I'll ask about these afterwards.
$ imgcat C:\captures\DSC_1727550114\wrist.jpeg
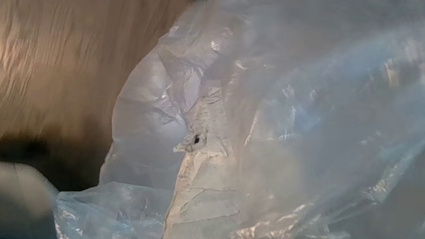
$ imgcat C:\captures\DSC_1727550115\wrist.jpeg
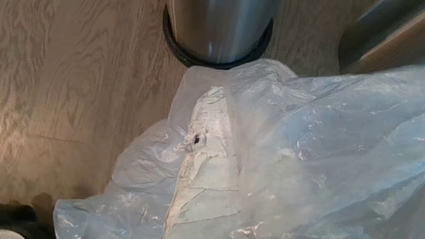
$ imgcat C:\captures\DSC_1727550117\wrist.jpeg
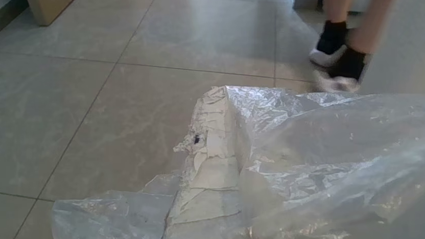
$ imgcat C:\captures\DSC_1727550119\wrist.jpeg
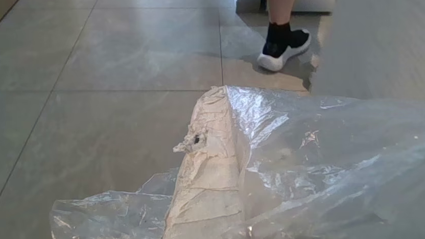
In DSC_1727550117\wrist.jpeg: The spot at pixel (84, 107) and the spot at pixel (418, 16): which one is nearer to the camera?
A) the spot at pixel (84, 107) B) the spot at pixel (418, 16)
B
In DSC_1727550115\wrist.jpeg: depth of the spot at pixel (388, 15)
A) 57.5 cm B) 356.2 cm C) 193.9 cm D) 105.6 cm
A
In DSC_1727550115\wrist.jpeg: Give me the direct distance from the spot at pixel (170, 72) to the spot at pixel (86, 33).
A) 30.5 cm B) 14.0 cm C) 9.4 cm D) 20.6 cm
D
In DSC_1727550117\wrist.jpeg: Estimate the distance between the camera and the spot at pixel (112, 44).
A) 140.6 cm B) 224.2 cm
A
